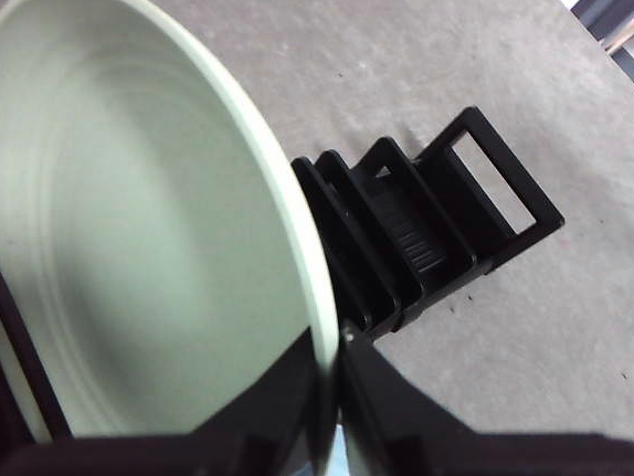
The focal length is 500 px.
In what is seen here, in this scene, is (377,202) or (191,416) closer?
(191,416)

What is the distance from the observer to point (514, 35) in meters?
0.721

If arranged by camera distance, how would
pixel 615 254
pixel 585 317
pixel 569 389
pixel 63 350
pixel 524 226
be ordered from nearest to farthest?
1. pixel 63 350
2. pixel 569 389
3. pixel 585 317
4. pixel 524 226
5. pixel 615 254

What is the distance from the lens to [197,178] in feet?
0.518

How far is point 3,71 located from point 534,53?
72.0 cm

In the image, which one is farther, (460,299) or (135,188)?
(460,299)

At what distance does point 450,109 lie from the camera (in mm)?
547

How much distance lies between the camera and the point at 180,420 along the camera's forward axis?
0.179m

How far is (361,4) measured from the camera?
58.0 centimetres

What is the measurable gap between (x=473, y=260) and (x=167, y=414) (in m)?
0.210

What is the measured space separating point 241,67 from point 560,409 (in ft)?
1.258

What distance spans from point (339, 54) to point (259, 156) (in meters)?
0.439

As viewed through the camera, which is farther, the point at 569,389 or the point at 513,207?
the point at 513,207

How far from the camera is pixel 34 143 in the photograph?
0.197 meters

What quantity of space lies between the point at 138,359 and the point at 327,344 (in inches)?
4.21

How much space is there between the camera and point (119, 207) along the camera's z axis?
182 mm

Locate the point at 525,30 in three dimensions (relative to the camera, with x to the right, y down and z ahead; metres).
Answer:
(0.314, -0.314, 0.752)

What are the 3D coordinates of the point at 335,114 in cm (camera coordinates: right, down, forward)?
(1.7, -11.4, 46.1)

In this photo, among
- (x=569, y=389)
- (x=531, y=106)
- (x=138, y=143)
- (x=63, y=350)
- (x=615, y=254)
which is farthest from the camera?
(x=531, y=106)

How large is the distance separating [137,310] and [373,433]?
13.0 centimetres

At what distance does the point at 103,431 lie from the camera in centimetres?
20.0

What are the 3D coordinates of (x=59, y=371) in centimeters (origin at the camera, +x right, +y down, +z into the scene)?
(-10.6, 5.5, 21.1)

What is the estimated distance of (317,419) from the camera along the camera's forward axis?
0.111 metres
